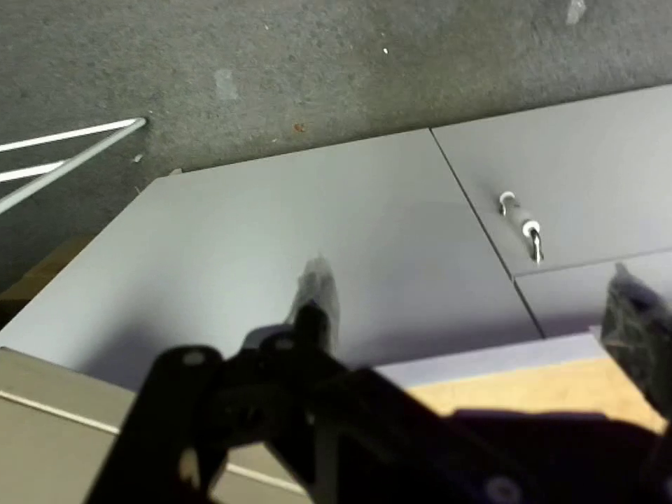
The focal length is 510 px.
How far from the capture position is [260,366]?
0.112m

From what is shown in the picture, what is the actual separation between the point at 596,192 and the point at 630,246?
0.131 meters

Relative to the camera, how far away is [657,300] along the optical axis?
5.42 inches

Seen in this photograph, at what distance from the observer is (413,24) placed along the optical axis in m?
0.899

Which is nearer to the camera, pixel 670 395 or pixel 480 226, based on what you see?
pixel 670 395

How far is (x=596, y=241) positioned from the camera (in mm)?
524

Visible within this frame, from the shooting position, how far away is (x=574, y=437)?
88mm

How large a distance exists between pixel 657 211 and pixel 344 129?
0.590 m

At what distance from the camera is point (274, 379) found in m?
0.107

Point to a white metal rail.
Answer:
[29,185]

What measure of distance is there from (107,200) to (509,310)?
0.915 meters

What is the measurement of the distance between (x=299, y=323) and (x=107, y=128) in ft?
3.353

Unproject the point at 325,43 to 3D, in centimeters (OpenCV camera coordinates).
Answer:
(-1.9, -37.6, 92.4)

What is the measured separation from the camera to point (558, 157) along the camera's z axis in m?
0.724

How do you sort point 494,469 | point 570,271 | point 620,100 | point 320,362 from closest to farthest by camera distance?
point 494,469 → point 320,362 → point 570,271 → point 620,100

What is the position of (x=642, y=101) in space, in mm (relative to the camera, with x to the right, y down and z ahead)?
(527, -259, 855)

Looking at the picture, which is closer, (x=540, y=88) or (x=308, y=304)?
(x=308, y=304)

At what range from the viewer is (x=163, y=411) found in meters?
0.093
